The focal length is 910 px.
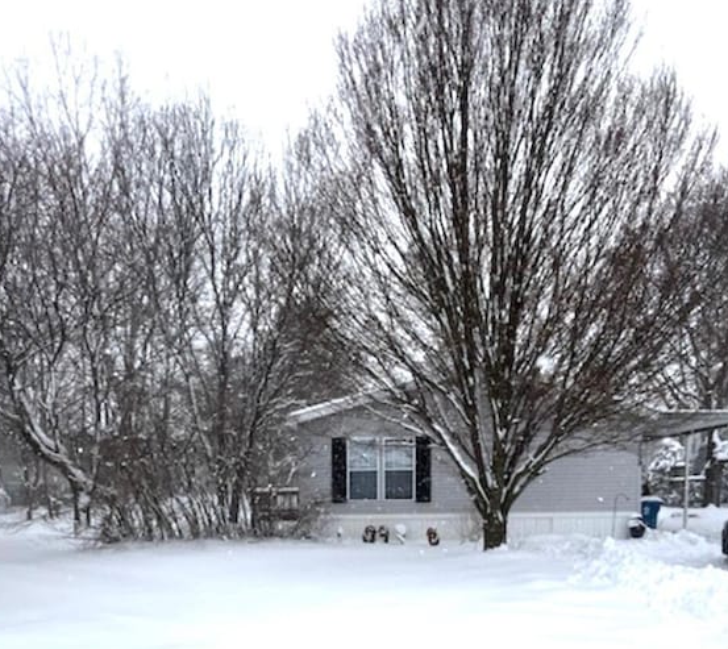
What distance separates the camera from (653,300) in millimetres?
13222

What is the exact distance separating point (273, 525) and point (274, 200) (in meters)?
6.23

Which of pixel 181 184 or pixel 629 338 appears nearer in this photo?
pixel 629 338

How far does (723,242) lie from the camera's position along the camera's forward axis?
14506 mm

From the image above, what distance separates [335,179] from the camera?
1430 centimetres

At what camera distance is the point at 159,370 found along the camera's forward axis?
1761cm

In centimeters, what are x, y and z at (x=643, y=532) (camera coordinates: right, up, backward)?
(630, -470, -2058)

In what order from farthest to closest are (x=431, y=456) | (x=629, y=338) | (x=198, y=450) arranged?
(x=431, y=456)
(x=198, y=450)
(x=629, y=338)

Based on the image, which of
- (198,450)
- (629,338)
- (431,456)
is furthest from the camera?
(431,456)

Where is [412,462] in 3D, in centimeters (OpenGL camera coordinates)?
(109, -310, -2042)

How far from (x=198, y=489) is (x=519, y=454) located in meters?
6.03

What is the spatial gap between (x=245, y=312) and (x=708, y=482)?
66.1ft

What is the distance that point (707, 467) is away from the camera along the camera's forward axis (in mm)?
31361

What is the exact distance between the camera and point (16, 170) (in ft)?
53.8

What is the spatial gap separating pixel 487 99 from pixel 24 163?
8.77 metres

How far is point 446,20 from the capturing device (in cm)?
1331

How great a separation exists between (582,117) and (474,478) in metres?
5.80

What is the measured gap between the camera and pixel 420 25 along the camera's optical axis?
531 inches

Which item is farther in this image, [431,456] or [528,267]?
[431,456]

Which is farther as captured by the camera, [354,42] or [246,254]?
[246,254]

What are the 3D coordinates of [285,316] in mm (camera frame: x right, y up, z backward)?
(-1455, 145, -16780)

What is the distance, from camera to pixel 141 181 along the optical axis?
17673 millimetres

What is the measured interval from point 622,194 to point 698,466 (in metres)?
25.0
